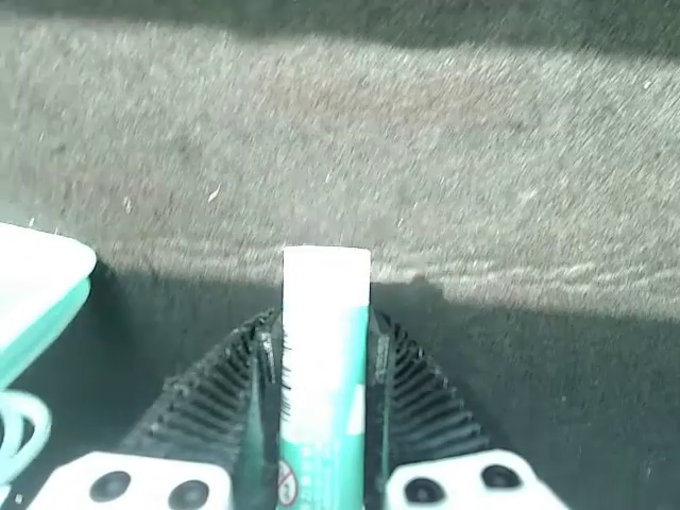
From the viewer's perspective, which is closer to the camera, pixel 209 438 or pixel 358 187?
pixel 209 438

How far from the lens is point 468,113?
20.9cm

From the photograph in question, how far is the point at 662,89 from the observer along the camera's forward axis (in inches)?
7.88

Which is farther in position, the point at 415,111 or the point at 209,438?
the point at 415,111

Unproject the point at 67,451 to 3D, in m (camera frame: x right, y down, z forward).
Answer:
(-0.145, 0.110, 0.262)

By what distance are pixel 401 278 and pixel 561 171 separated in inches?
3.34

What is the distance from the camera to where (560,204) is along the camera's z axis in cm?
21.7

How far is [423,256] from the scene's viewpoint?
226mm

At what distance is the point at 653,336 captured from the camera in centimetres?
22.7

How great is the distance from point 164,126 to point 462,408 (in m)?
0.181

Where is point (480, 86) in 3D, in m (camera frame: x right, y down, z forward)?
(0.062, -0.068, 0.205)

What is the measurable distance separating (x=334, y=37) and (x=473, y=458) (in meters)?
0.175

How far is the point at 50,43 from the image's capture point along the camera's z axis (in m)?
0.209

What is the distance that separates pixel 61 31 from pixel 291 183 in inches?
4.62

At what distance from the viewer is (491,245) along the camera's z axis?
0.224 m

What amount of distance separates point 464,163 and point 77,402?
0.230m

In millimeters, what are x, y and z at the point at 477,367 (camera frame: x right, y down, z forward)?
(70, 59, 237)

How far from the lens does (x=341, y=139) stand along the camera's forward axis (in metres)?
0.212

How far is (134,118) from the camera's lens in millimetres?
216

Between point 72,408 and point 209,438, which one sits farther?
point 72,408

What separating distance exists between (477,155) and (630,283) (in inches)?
3.64
